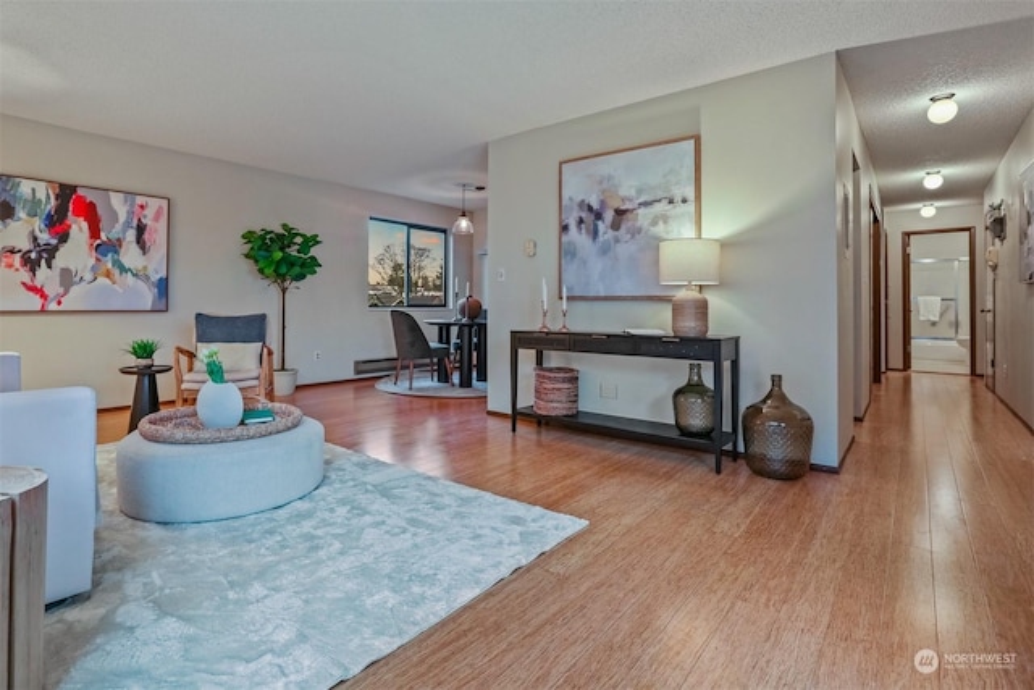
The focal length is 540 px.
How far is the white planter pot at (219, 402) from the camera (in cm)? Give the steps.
Opposite edges: (195, 405), (244, 405)
Real size ~ 23.0 cm
Size in the image = 244 - 195 = 49 px
Distance = focal length * real size / size in the image = 540 * 23.0 / 49 = 253.5 cm
